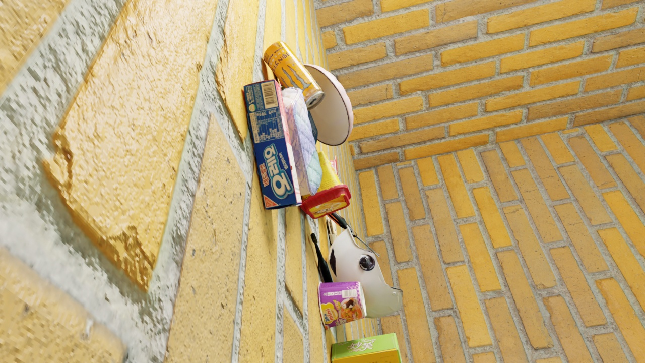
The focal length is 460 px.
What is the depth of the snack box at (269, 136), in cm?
75.7
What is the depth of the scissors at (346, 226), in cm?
137.2
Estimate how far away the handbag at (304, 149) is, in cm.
89.1
